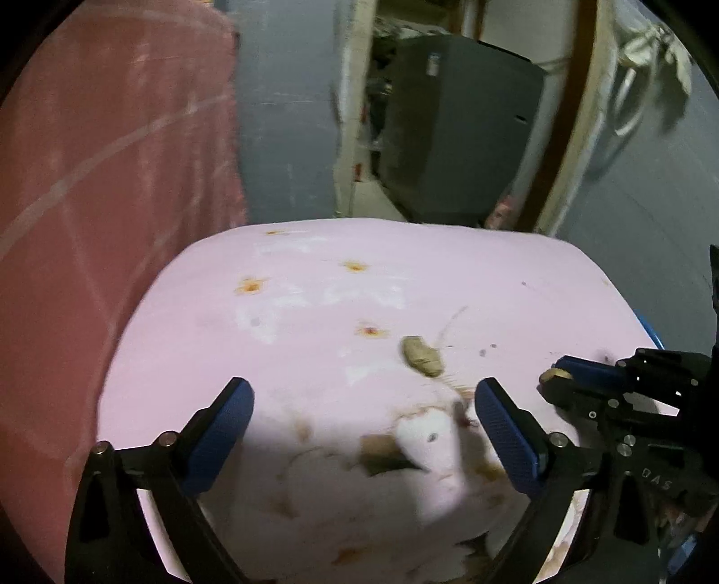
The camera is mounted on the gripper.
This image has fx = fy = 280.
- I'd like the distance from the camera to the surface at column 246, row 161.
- In this image, the depth of the surface at column 246, row 161 is roughly 48.2 centimeters.
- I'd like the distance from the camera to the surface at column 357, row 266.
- In this image, the depth of the surface at column 357, row 266 is roughly 18.2 centimeters.
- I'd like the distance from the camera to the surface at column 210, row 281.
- In this image, the depth of the surface at column 210, row 281 is roughly 15.6 centimeters.
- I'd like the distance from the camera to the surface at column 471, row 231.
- In this image, the depth of the surface at column 471, row 231 is roughly 24.7 centimeters.
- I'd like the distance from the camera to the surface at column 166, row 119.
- In this image, the depth of the surface at column 166, row 119 is roughly 15.9 centimeters.
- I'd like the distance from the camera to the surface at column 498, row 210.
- In this image, the depth of the surface at column 498, row 210 is roughly 109.1 centimeters.
